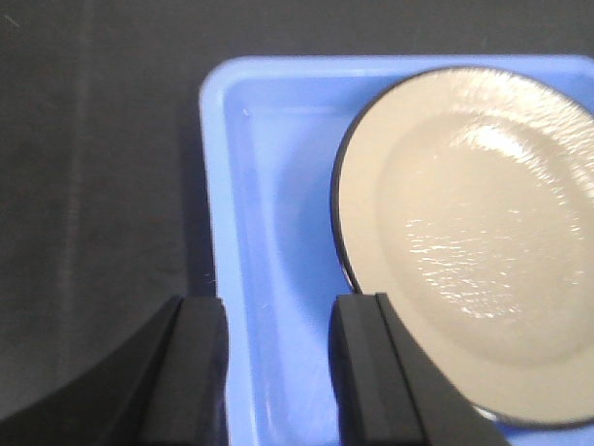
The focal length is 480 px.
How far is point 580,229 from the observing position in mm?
327

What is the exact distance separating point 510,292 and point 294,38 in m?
0.251

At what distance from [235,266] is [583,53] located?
1.291 feet

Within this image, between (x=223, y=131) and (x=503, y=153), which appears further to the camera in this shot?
(x=503, y=153)

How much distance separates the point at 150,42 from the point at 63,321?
0.212m

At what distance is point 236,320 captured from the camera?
0.252 m

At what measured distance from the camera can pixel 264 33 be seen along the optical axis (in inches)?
15.10

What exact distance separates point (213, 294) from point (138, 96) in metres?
0.156

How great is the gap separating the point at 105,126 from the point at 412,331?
0.786 ft

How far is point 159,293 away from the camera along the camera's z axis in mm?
294

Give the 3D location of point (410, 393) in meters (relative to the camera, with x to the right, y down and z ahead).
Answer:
(0.018, 0.028, 0.080)

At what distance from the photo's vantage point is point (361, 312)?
0.102 m

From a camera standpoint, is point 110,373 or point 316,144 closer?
point 110,373

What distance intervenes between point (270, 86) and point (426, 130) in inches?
4.44

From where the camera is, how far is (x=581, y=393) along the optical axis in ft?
0.881

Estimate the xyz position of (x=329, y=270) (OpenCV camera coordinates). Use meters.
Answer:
(0.022, 0.031, 0.320)

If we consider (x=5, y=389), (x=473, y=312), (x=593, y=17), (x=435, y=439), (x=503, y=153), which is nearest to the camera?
(x=435, y=439)

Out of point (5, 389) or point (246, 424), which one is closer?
point (246, 424)

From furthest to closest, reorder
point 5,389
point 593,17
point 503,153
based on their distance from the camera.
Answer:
1. point 593,17
2. point 503,153
3. point 5,389

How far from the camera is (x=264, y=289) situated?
1.005 ft

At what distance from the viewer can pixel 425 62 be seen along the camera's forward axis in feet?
1.185

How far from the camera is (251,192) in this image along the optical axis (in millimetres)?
329

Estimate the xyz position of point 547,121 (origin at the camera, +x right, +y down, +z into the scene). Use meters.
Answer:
(0.171, -0.070, 0.333)
